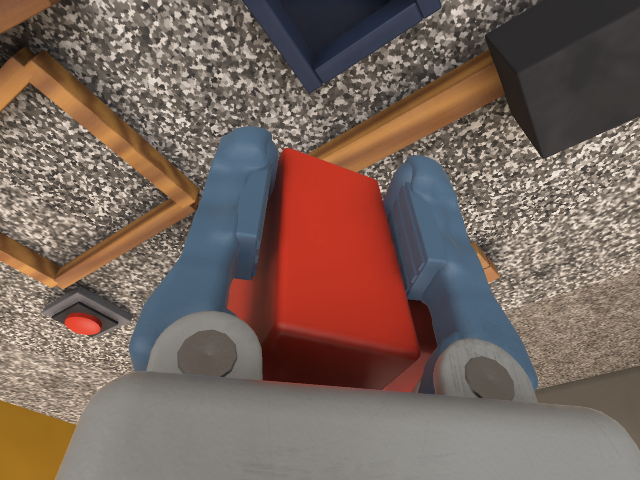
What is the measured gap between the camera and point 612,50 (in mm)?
277

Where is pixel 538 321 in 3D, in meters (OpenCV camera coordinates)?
(1.179, 0.440, 2.145)

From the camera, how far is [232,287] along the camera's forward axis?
0.14m

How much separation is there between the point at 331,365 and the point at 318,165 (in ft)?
0.20

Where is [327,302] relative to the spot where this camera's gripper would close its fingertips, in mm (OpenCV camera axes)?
(-2, 33, -37)

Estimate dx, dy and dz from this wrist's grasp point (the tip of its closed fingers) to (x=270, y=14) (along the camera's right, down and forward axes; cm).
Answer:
(-4.1, -14.7, 17.3)

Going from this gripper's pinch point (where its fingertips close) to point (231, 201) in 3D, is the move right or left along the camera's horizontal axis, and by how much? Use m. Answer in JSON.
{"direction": "left", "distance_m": 0.025}

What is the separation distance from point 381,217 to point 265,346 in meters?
0.05

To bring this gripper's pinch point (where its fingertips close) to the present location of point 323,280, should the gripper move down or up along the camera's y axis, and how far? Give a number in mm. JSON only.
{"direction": "down", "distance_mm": 29}

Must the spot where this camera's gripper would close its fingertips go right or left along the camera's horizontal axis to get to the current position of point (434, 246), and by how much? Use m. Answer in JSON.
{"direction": "right", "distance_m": 0.024}

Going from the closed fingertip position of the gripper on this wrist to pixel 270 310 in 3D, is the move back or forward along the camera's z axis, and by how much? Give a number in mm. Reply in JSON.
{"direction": "back", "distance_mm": 39}

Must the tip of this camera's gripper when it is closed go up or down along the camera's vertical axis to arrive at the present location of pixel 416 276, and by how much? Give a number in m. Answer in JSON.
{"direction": "down", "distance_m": 0.029}

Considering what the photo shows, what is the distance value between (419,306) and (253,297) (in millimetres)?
46

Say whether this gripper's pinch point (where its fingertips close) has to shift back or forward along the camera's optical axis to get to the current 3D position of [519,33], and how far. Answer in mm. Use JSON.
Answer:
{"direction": "forward", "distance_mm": 194}

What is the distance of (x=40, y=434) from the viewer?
2227mm

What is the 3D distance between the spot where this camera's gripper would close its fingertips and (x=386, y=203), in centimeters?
1.9

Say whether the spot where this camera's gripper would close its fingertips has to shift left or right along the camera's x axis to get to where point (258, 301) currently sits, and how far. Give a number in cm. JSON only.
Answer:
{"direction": "left", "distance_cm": 1.9}

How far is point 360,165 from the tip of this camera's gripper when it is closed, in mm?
321

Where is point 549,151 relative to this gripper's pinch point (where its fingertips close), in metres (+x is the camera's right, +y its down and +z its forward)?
(0.190, -0.055, 0.214)

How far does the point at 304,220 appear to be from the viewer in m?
0.10
